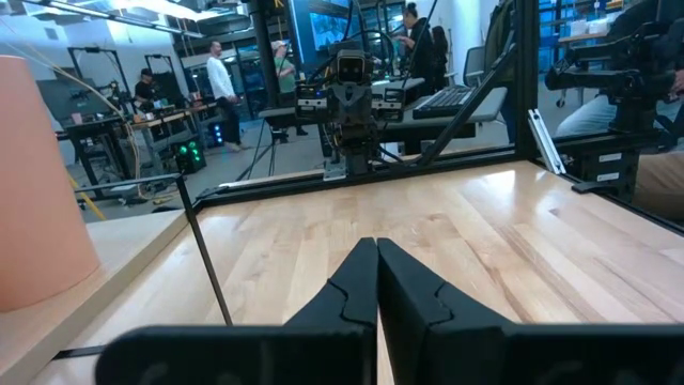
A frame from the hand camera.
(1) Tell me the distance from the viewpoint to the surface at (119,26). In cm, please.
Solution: About 454.0cm.
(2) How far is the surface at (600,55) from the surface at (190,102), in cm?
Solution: About 524.6cm.
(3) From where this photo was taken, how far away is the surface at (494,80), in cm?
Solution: About 70.8cm.
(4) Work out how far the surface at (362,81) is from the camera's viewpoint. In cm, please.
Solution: About 59.1cm.
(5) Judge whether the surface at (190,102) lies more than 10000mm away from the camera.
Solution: No.
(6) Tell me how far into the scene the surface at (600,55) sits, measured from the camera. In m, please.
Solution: About 0.742m.
